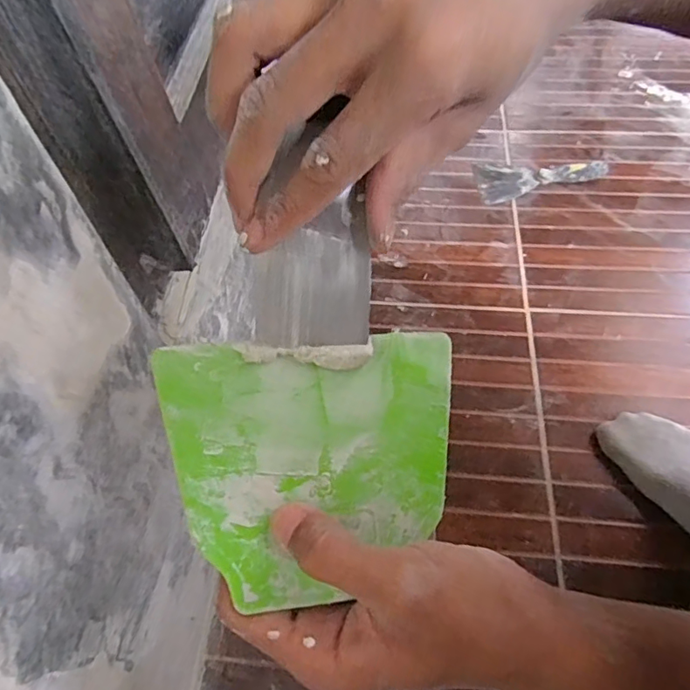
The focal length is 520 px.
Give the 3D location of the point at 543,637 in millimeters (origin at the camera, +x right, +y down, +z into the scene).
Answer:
(73, 107, 190)

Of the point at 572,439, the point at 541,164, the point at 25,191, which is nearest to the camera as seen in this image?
the point at 25,191

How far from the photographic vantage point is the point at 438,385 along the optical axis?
22.5cm

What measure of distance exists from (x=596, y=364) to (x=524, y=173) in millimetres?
363

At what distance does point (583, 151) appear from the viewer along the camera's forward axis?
0.90 metres

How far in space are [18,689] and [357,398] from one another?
21.3 cm

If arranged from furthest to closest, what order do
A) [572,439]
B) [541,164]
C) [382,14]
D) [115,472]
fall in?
1. [541,164]
2. [572,439]
3. [115,472]
4. [382,14]

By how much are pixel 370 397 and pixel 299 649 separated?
0.319 ft

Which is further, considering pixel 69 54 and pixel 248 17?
pixel 69 54

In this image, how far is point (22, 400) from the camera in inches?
9.23

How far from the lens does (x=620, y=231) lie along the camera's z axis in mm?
789

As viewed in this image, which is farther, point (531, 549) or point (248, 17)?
point (531, 549)

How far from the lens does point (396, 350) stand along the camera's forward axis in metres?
0.23

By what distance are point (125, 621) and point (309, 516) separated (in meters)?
0.23

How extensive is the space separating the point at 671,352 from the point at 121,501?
2.185 ft

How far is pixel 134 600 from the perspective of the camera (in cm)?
35.3

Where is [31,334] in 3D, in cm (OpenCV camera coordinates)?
(-14.4, -0.5, 23.9)

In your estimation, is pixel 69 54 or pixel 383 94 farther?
pixel 69 54

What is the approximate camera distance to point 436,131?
19.3 cm

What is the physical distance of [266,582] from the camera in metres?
0.20

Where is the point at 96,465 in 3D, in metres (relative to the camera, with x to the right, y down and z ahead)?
(-0.143, 0.070, 0.300)

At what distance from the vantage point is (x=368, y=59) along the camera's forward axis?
0.540 ft
